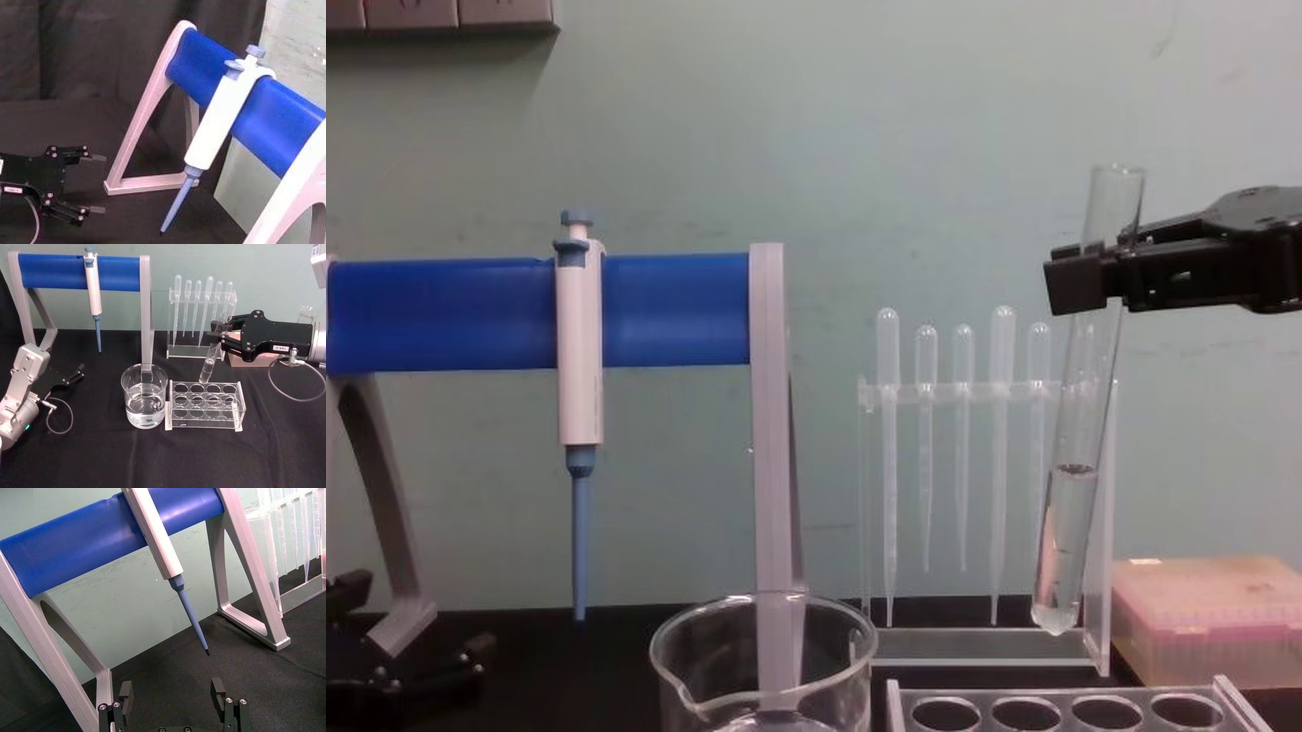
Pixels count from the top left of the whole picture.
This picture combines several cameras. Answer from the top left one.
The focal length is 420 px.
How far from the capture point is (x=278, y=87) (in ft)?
1.400

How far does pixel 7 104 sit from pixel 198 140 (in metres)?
0.547

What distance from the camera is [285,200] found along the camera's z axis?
0.377 metres

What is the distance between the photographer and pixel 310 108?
391mm

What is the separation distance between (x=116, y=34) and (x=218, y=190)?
0.523m

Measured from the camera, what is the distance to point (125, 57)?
3.133 feet

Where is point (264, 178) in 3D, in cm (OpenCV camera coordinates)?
(23.5, 13.5, 100.8)

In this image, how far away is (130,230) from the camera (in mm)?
597

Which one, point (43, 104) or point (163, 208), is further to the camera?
point (43, 104)

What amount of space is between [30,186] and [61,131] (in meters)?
0.350

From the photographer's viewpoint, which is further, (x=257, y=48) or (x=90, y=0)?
(x=90, y=0)

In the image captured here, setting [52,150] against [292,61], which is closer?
[52,150]

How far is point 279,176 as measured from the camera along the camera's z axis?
0.398 meters

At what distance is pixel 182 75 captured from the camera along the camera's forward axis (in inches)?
21.77

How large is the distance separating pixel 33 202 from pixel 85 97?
50.4 cm

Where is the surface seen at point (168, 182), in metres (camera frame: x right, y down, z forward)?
(0.009, 0.102, 0.707)

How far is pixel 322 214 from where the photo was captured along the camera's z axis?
0.412 meters

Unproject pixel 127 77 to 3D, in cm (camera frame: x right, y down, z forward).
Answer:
(-8.4, -10.3, 98.5)

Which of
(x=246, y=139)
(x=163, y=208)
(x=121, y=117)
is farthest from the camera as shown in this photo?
(x=121, y=117)

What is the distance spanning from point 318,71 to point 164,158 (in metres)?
0.345

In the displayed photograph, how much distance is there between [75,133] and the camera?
80.7 centimetres

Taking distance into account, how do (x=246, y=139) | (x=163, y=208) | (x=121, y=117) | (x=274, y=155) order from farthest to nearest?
(x=121, y=117) > (x=163, y=208) > (x=246, y=139) > (x=274, y=155)
